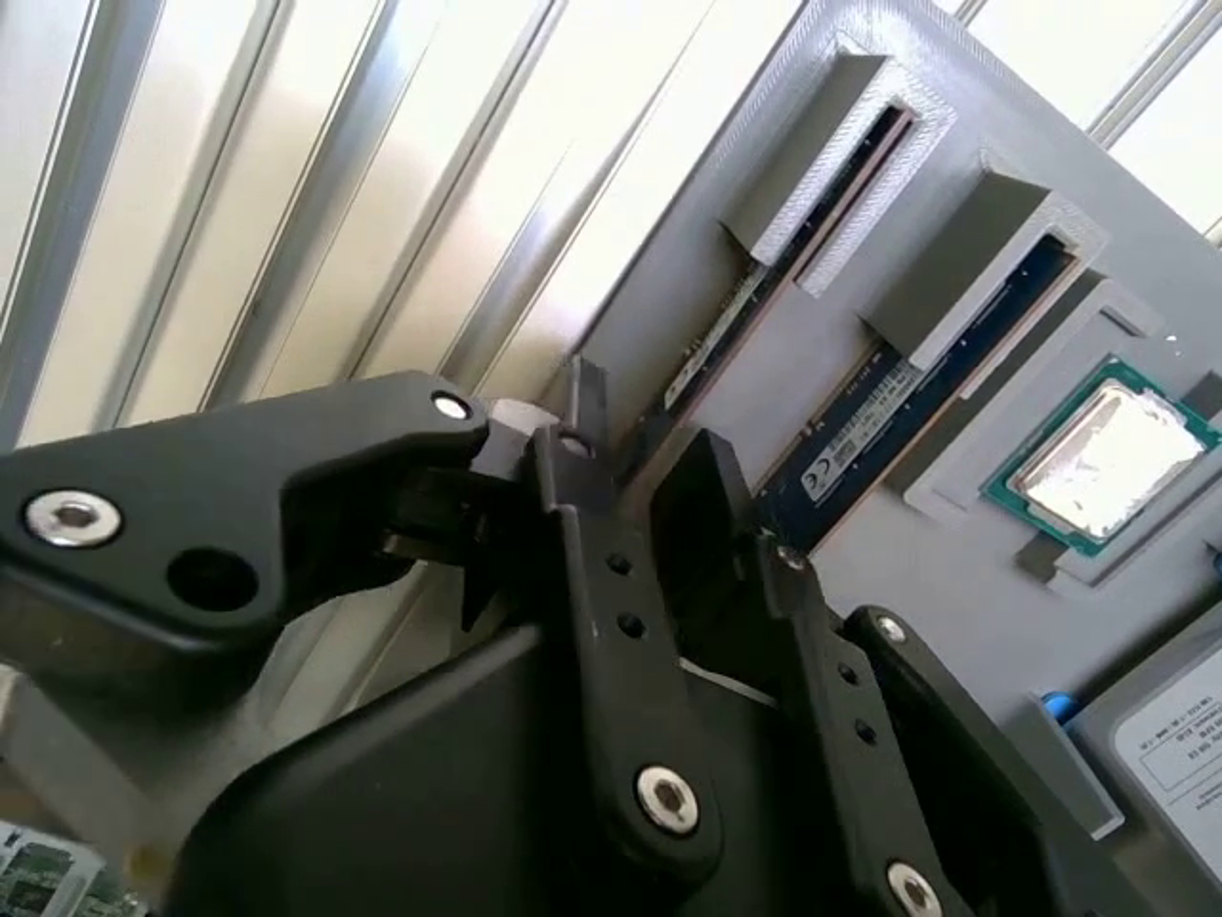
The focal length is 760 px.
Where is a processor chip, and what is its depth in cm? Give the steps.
Location: (1117, 440)
Edges: (1037, 526), (1165, 398)
Span in the image = √((1165 - 1037)² + (526 - 398)²) = 181 px
Real span ≈ 3.6 cm
Distance from the camera = focal length · real span / span in the image = 760 · 3.6 / 181 = 15.1 cm
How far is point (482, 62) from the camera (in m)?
0.14
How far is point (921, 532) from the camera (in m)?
0.18
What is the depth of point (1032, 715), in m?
0.21
